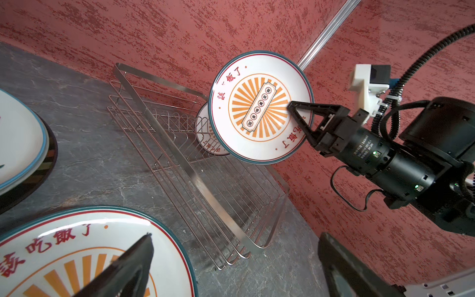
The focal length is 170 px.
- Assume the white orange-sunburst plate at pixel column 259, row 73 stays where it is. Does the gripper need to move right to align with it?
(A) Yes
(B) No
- A
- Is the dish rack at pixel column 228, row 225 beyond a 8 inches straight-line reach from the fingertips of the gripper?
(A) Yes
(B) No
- B
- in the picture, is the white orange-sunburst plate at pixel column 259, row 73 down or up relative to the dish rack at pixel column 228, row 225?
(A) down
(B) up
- B
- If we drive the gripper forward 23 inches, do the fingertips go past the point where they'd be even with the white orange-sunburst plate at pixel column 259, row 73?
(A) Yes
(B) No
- A
